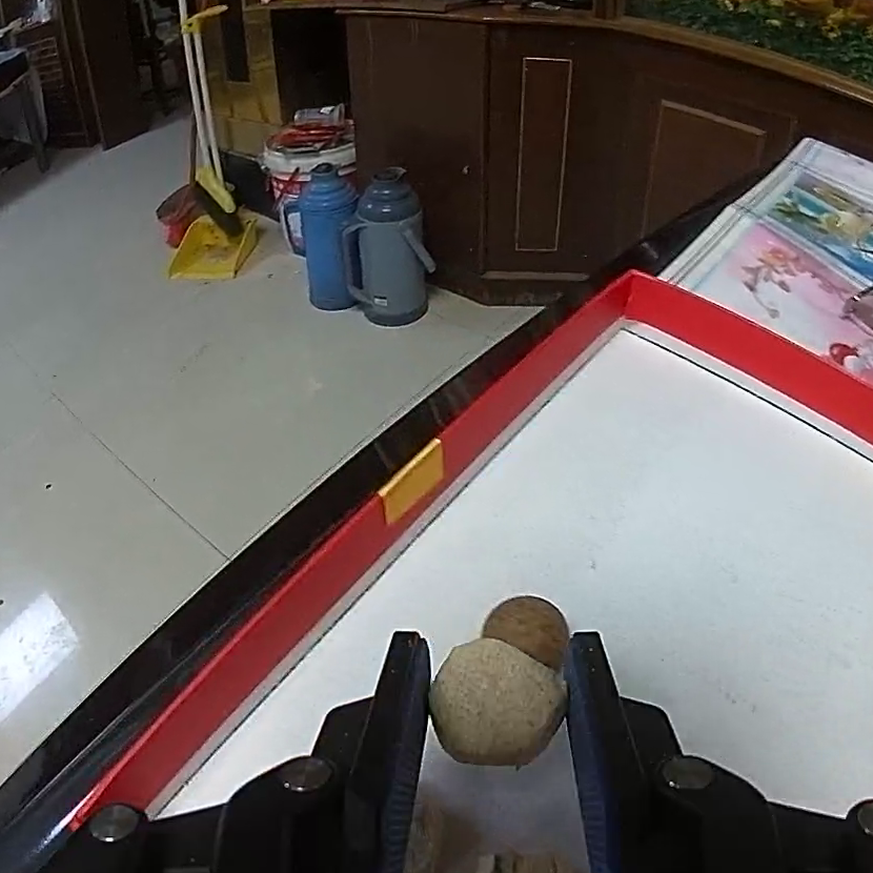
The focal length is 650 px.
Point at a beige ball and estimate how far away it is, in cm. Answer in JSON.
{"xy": [500, 704], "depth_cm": 11.7}
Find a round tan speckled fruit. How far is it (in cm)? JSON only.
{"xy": [529, 624], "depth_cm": 15.1}
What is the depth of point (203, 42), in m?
1.483
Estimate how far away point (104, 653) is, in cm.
95.4
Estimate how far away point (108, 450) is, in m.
1.242
